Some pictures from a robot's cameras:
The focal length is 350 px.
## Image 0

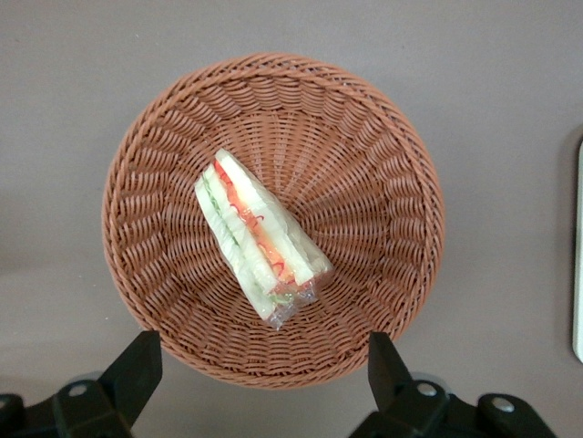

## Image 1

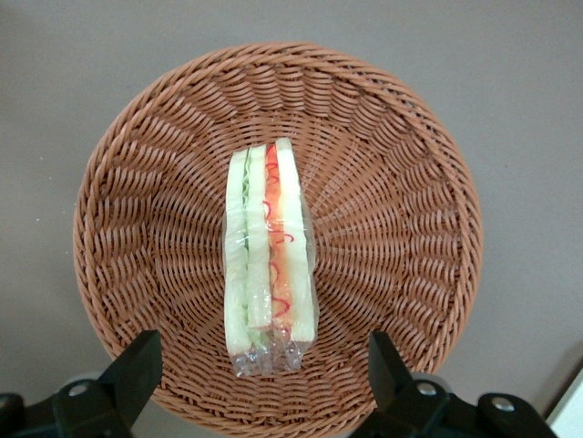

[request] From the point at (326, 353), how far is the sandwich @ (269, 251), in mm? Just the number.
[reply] 145
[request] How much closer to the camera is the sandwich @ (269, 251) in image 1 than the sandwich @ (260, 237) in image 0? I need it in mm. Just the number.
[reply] 47
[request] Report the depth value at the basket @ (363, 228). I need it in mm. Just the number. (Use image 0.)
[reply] 340
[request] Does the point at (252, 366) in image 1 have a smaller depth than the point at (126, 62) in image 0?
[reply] Yes
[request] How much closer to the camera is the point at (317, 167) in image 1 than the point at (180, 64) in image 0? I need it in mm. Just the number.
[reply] 44
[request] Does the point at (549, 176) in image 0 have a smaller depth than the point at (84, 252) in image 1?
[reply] No
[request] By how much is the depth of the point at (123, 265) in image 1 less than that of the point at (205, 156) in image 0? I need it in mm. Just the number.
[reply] 52
